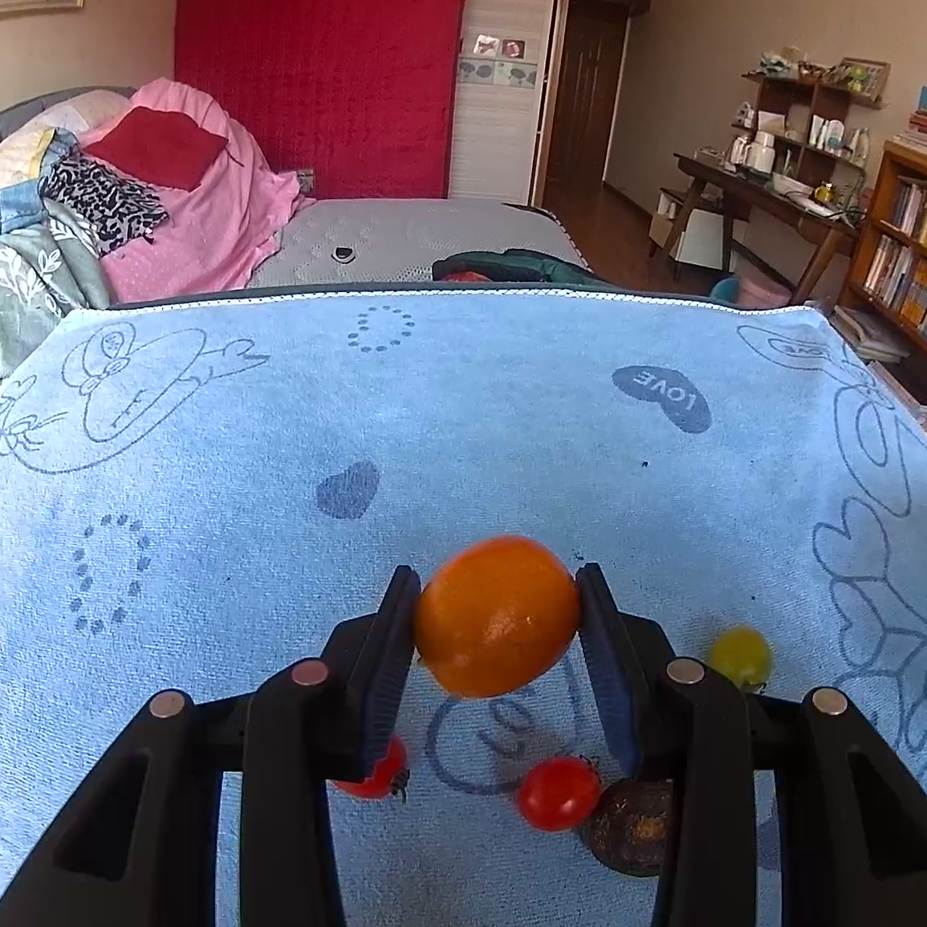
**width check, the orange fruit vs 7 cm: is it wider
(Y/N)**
N

